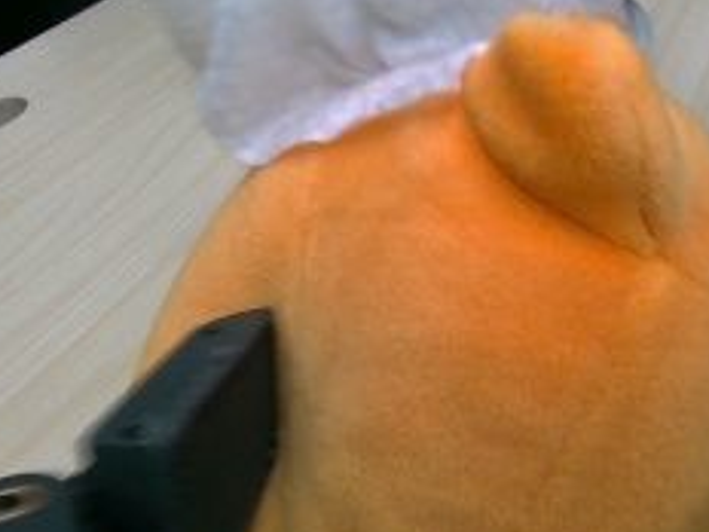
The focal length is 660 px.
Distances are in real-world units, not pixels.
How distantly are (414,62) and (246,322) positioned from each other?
5.3 centimetres

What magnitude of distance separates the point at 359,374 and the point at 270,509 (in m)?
0.021

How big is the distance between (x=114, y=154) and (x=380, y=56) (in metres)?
0.294

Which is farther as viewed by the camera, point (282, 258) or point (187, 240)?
point (187, 240)

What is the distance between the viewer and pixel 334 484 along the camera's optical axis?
77 mm

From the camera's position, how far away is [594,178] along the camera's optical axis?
7.3 centimetres

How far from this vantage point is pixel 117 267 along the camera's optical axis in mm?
296

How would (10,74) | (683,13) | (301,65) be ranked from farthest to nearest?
(10,74) → (683,13) → (301,65)

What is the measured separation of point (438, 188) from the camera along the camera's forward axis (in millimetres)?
82

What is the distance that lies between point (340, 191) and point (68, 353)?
205 millimetres

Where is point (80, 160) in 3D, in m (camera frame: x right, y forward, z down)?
(-0.144, 0.380, -0.056)

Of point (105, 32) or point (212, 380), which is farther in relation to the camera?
point (105, 32)

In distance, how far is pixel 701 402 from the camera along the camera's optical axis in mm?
71

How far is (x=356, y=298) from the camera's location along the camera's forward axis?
0.272ft

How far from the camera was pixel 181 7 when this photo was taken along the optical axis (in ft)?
0.379

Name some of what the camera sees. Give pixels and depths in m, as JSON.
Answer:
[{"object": "white wipe", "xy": [340, 16], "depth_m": 0.110}]

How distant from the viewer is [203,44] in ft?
0.382

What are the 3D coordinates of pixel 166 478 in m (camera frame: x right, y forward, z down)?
(-0.017, 0.063, 0.020)
